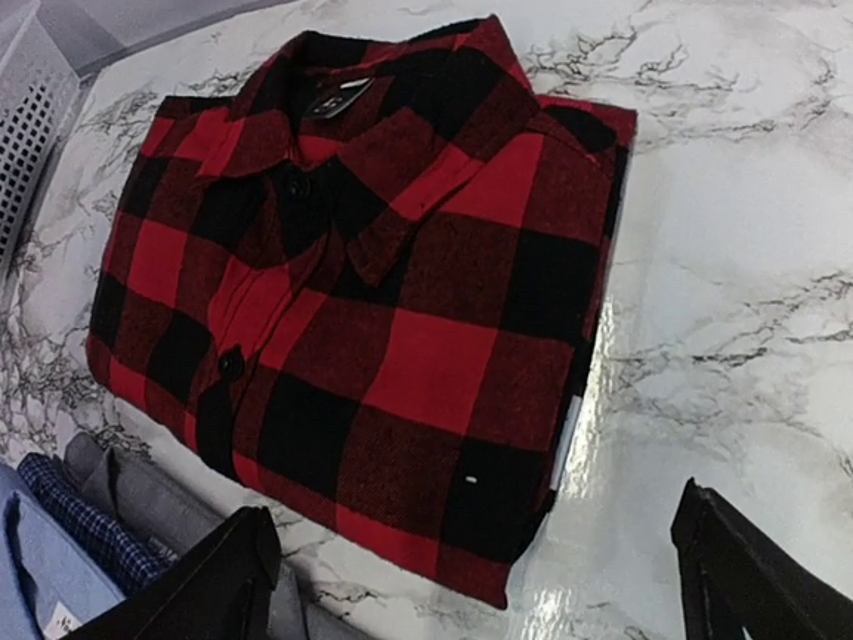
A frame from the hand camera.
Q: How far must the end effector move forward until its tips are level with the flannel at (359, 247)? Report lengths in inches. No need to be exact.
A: Looks like 5 inches.
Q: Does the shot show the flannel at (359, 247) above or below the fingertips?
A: The flannel at (359, 247) appears above the fingertips in the shot.
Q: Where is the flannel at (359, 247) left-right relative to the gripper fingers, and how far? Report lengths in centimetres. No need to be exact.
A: About 4 centimetres left.
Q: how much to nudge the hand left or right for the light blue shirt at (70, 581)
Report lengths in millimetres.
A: About 168 millimetres left, I think.
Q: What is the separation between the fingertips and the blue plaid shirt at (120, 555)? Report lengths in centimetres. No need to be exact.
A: 18 centimetres.
